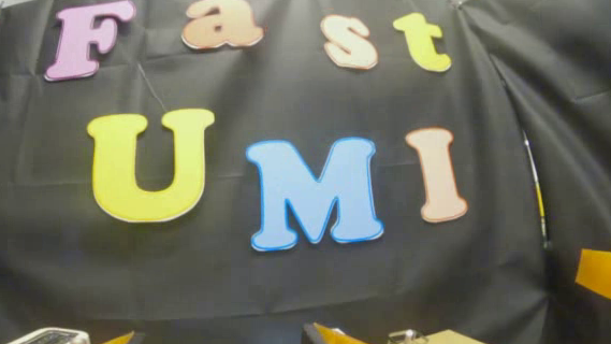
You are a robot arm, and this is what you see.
depth reading for the point at (373, 200): 0.99 m.
the point at (454, 176) distance from lens: 1.08 m.
farther from camera (the point at (56, 221) vs the point at (91, 56)): The point at (91, 56).
the point at (226, 34) distance to camera: 1.04 m.
the point at (287, 40) camera distance: 1.08 m.
the point at (494, 234) depth from viewpoint: 1.04 m.
